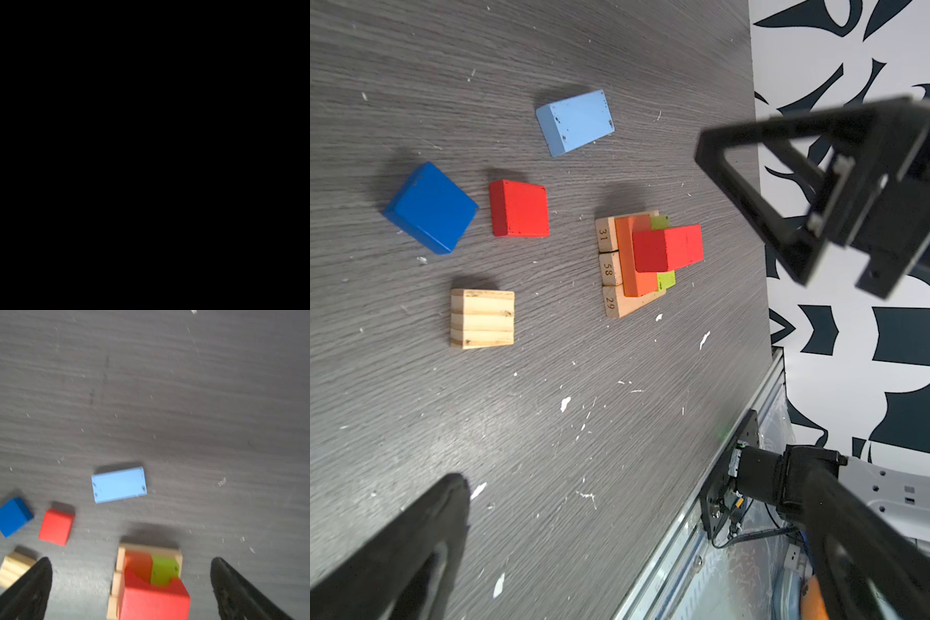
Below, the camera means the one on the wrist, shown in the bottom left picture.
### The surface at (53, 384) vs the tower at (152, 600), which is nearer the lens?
tower at (152, 600)

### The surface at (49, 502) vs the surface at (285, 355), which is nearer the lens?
surface at (49, 502)

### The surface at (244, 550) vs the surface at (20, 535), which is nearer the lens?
surface at (20, 535)

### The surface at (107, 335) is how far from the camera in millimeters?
211

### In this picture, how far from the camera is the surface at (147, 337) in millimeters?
219

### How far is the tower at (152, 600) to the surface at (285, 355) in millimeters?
312

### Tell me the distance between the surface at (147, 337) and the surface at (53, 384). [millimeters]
130

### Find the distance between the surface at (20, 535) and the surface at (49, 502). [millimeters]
49

